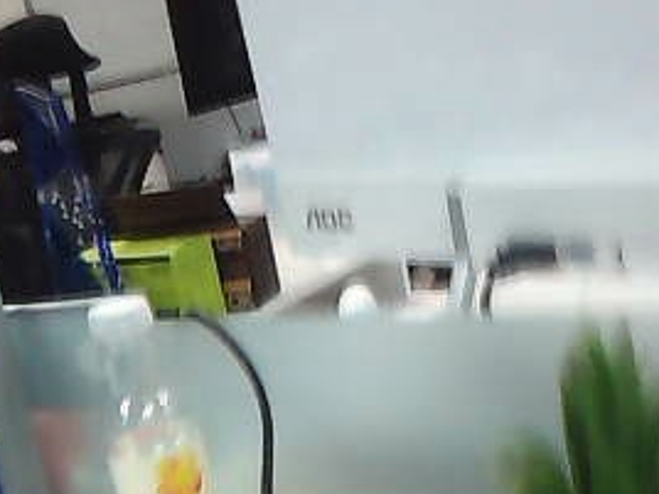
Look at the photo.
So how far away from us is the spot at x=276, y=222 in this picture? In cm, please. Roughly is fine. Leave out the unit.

113

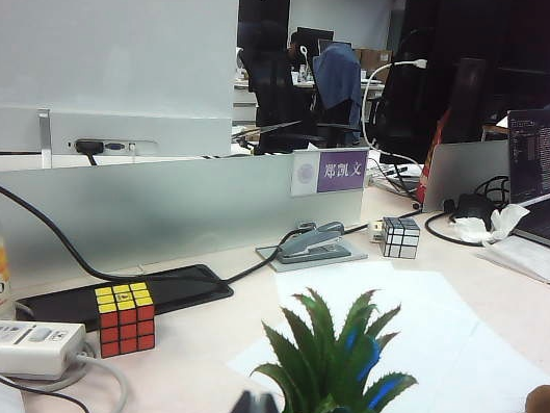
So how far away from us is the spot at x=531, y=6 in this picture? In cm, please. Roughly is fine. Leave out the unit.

125

